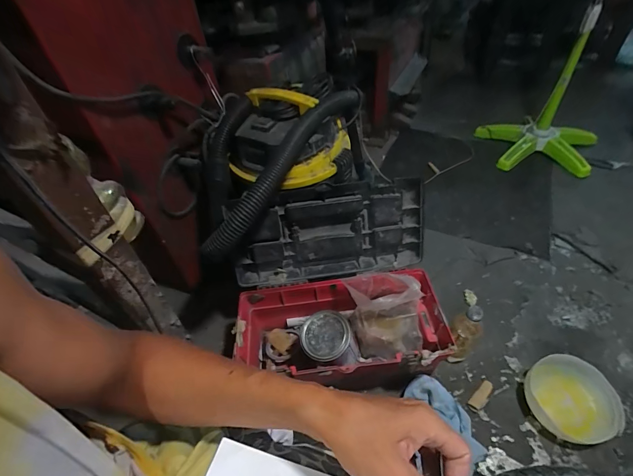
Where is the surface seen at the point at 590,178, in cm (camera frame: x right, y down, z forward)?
(99.8, -21.6, 116.5)

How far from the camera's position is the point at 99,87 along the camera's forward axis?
0.662 meters

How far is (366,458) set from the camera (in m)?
0.241

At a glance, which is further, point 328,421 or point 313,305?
point 313,305

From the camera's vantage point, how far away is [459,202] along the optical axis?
113.7 cm

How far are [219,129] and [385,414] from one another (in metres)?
0.696

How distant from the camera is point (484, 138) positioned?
1407 mm

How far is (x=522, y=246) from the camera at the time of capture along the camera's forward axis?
0.978 m

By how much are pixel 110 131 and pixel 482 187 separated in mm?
1172

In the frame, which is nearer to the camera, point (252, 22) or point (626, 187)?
point (252, 22)

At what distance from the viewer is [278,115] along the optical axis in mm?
701

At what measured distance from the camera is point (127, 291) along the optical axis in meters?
0.390

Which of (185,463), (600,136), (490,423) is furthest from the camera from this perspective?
(600,136)

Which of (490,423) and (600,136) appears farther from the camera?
(600,136)

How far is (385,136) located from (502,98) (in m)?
0.659

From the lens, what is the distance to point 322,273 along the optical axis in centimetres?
76.1

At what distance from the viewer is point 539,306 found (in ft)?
2.743

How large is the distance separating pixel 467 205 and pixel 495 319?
17.77 inches

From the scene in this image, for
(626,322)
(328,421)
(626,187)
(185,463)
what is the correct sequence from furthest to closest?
(626,187), (626,322), (185,463), (328,421)

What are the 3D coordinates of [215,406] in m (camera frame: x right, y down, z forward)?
(-0.093, 0.155, 0.295)

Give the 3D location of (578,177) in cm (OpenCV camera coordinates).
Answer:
(96.5, -22.1, 117.9)

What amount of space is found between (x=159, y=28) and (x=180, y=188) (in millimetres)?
344

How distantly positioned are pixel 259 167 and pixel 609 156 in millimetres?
1400
